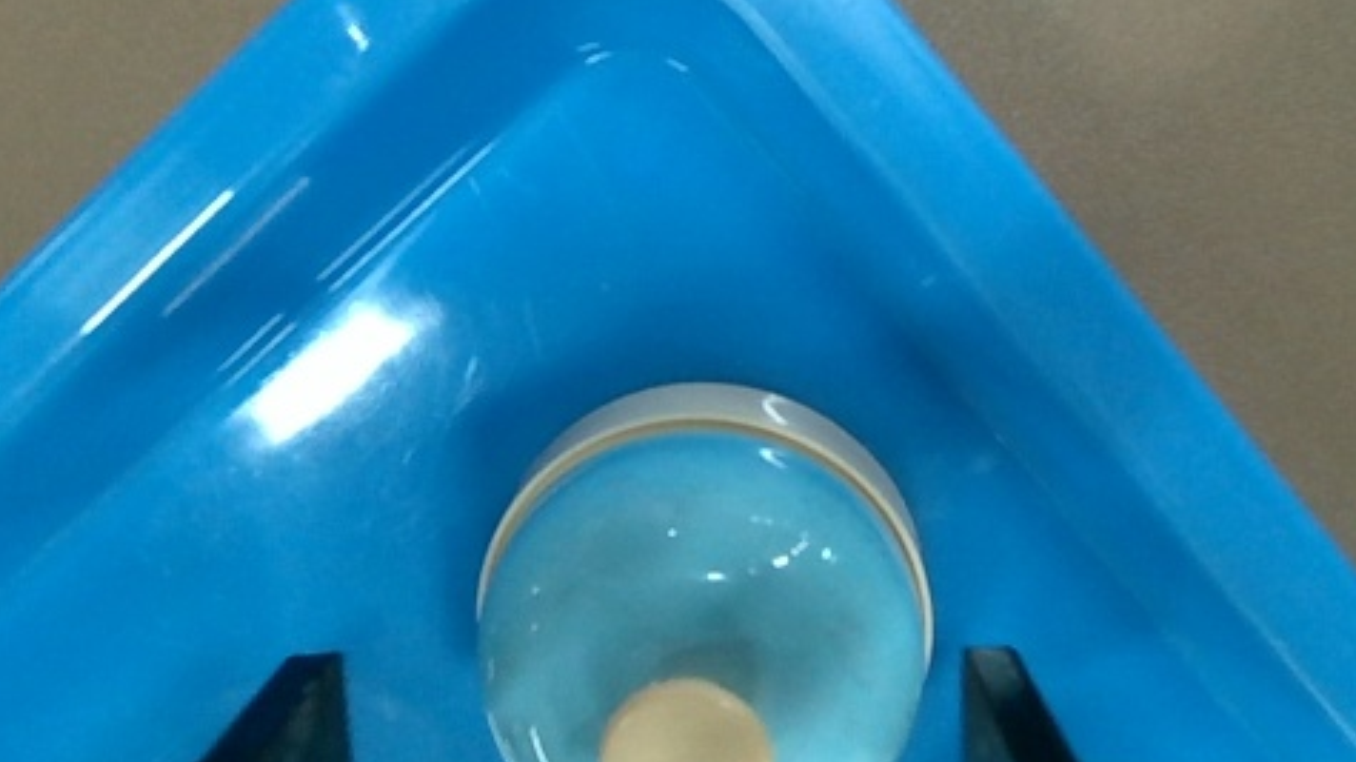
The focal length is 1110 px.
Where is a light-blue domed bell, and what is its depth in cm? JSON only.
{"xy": [706, 626], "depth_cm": 12.9}
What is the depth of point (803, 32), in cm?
11.9
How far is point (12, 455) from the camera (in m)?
0.133
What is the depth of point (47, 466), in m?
0.143
